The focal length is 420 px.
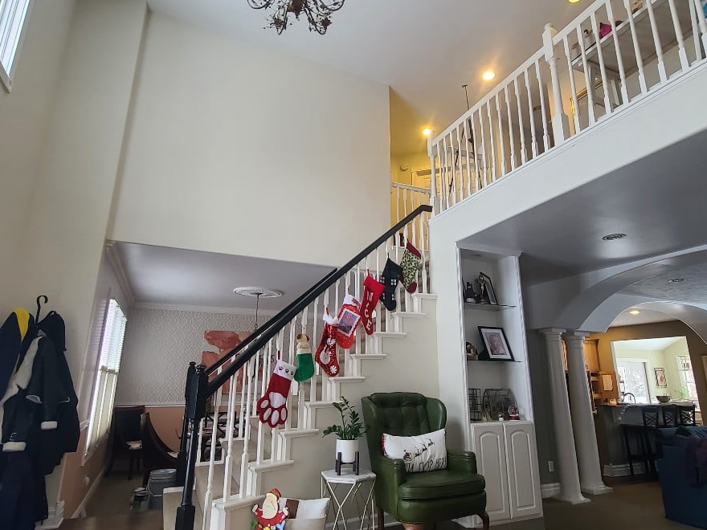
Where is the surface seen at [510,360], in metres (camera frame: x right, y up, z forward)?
(1.60, -0.97, 4.29)

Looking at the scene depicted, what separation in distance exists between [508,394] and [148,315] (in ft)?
18.8

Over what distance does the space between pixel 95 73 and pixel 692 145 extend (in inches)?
205

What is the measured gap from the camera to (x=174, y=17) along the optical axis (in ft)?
16.3

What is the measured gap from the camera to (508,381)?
14.4 feet

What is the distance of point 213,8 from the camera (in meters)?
4.84

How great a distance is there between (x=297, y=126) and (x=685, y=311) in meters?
7.62

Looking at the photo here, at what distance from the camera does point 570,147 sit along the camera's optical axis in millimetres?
3071

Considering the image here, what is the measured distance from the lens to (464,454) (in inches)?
133

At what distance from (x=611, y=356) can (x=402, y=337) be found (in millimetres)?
8684

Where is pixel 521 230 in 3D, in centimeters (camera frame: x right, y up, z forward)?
(157, 33, 388)

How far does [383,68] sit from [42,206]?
434cm

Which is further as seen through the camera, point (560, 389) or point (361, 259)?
point (560, 389)

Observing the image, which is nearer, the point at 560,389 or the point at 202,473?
the point at 202,473

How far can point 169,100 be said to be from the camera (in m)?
4.73

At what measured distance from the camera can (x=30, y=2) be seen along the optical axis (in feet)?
10.5

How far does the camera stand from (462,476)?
316cm

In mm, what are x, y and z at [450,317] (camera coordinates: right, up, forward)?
(989, -532, 4309)

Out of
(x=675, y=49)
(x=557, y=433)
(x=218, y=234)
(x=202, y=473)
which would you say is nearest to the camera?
(x=675, y=49)

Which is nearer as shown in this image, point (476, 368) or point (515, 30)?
point (476, 368)

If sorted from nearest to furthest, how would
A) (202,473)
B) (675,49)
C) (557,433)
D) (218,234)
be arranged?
(675,49)
(202,473)
(218,234)
(557,433)

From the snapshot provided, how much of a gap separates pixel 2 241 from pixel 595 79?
17.3 ft

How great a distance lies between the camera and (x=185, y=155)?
15.3 feet
